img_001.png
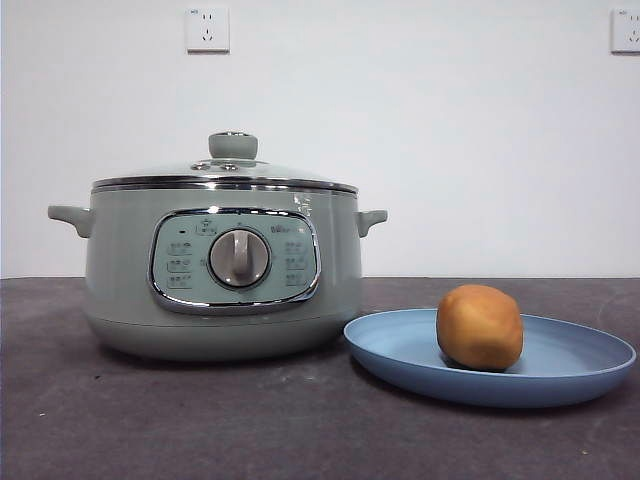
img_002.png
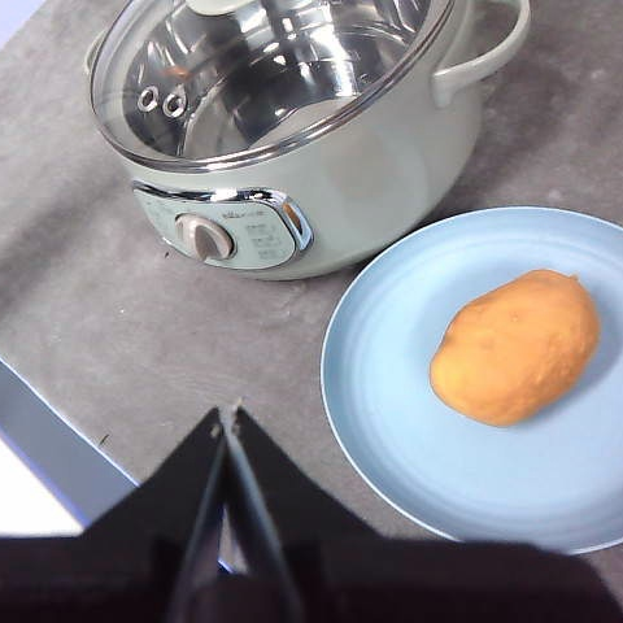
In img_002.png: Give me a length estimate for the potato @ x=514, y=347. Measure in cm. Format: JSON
{"estimate_cm": 8.9}
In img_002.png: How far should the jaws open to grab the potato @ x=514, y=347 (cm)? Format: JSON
{"estimate_cm": 6.2}
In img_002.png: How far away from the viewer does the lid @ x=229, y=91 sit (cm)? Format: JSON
{"estimate_cm": 47.4}
